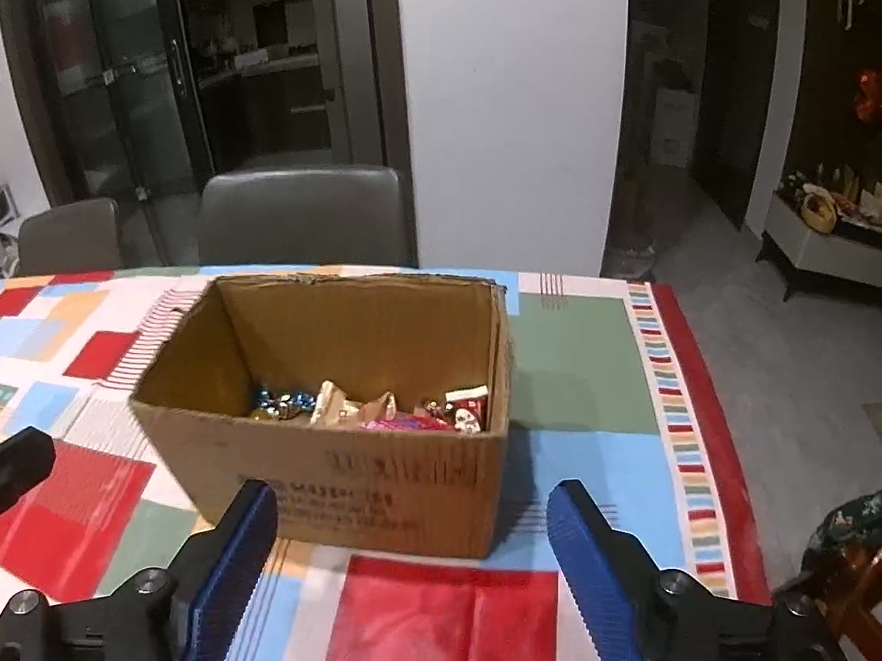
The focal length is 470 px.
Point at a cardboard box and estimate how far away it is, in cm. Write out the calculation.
Pixel: (411, 335)
Edge pixels: (309, 540), (330, 276)
Apparent size = √((330 − 309)² + (540 − 276)²) = 265 px
True size ≈ 20.0 cm
Distance = focal length × true size ÷ apparent size = 470 × 20.0 ÷ 265 = 35.5 cm
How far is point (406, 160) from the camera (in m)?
1.29
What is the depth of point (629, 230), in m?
1.67
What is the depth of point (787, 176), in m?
1.64
